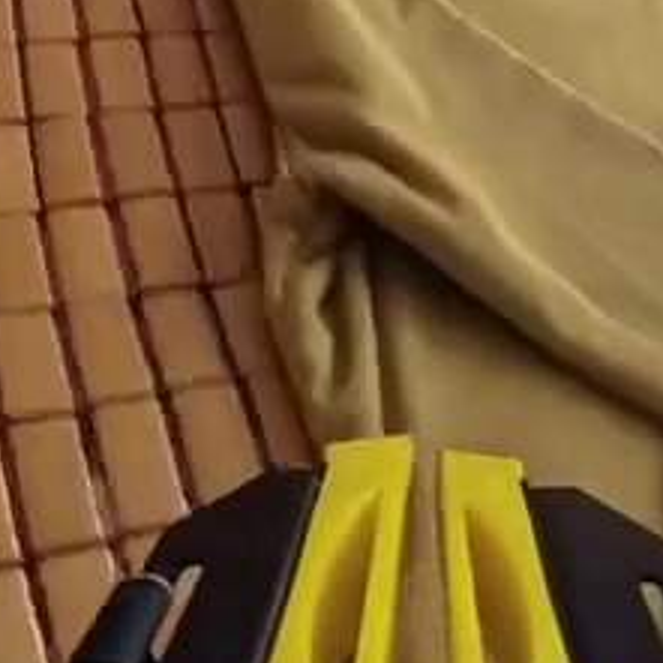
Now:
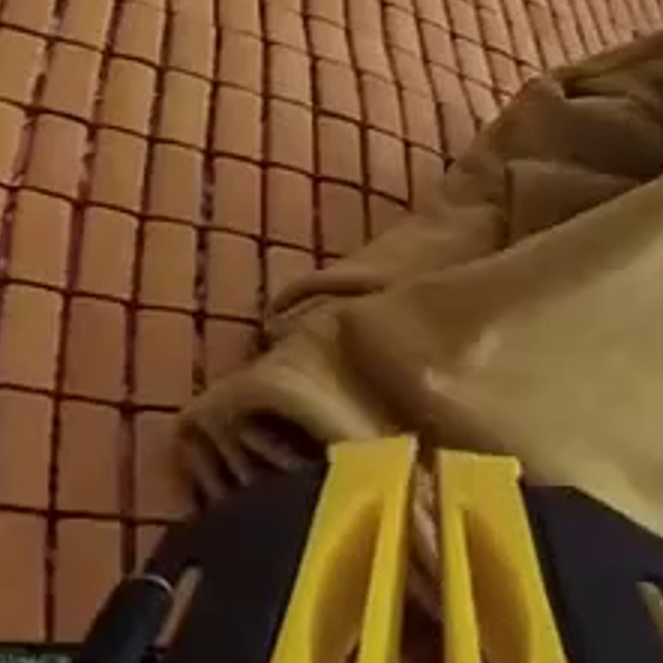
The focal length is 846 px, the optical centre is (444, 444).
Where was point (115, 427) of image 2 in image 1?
out of view
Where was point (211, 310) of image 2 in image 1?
out of view
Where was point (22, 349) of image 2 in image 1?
out of view
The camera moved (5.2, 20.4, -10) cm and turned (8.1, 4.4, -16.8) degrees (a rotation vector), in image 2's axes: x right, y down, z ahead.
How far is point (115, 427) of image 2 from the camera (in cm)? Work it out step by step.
Match in image 1: out of view, so can't triangulate
Depth ≈ 27.9 cm
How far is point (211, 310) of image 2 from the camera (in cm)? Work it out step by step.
Match in image 1: out of view, so can't triangulate
Depth ≈ 31.9 cm
